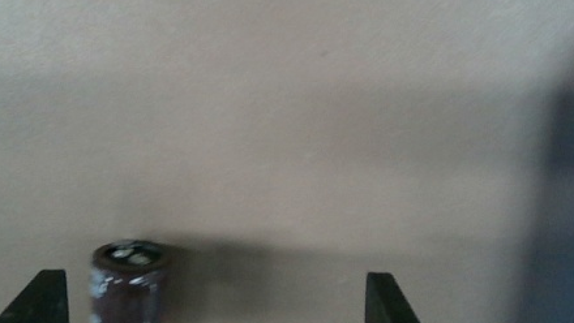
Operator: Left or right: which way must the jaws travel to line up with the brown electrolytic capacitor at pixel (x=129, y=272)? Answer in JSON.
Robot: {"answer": "left"}
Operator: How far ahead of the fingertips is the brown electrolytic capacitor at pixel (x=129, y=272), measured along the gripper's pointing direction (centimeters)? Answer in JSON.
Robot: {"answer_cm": 1.5}
